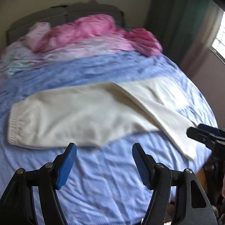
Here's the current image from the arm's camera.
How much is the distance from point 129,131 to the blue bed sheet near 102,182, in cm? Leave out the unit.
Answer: 19.5
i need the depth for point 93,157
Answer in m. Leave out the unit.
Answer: 0.313
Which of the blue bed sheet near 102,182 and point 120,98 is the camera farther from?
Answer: point 120,98
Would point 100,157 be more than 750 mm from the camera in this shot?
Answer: Nope
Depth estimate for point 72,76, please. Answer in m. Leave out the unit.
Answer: 0.433
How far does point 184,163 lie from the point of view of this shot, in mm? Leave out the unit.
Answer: 356
